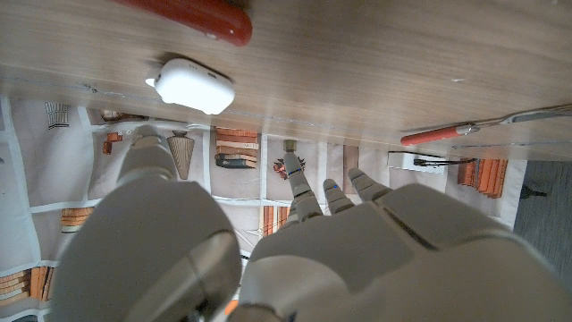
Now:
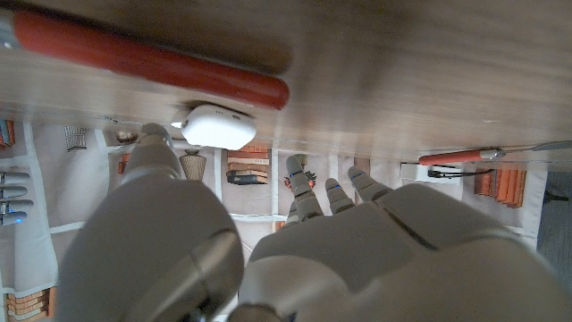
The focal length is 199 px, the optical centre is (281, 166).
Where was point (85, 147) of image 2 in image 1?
[67, 124]
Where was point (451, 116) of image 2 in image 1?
[421, 74]
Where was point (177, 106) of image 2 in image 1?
[151, 63]
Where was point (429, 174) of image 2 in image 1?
[415, 163]
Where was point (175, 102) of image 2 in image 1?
[148, 56]
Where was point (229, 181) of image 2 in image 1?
[217, 164]
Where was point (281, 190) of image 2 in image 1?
[269, 175]
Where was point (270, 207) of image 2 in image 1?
[258, 192]
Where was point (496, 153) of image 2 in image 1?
[470, 128]
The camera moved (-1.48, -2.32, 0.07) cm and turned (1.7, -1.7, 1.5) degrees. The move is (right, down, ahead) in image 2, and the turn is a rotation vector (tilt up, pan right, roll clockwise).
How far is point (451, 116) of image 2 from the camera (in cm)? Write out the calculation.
Same point in image 1: (421, 74)
Lens distortion: small, but non-square pixels can throw off triangulation
Depth by eye ~ 12.1 cm
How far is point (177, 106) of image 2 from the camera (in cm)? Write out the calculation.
Same point in image 1: (151, 63)
Lens distortion: small, but non-square pixels can throw off triangulation
Depth by eye ~ 17.0 cm
